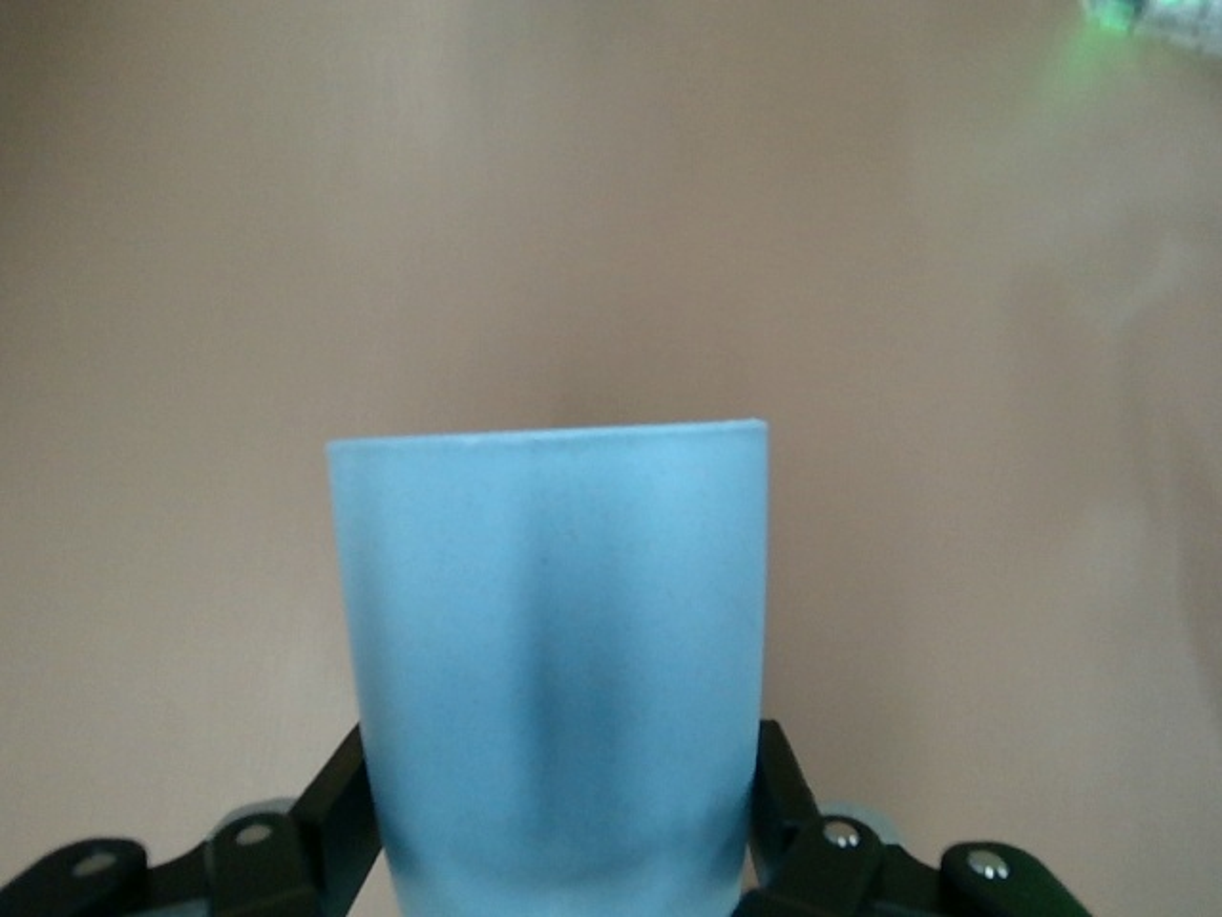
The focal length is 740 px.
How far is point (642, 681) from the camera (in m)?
0.110
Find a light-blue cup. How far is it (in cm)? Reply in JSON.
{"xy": [554, 587], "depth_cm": 10.4}
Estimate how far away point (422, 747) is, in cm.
10.9
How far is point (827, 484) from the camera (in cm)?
49.9
